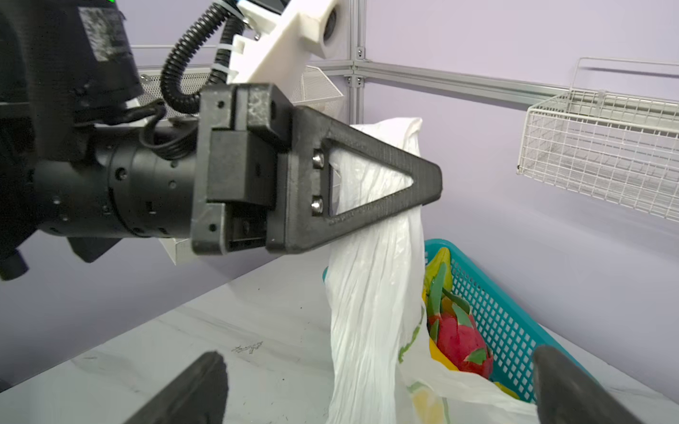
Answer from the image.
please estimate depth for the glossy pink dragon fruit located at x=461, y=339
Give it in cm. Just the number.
44.4
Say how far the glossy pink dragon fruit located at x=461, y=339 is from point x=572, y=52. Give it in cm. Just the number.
42.4
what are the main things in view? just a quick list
black robot gripper, white plastic bag, teal basket, dragon fruit, white wire baskets, marble-look table
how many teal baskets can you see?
just one
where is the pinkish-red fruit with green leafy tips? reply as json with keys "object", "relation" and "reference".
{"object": "pinkish-red fruit with green leafy tips", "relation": "in", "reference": "teal plastic basket"}
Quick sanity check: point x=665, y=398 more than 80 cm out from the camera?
nope
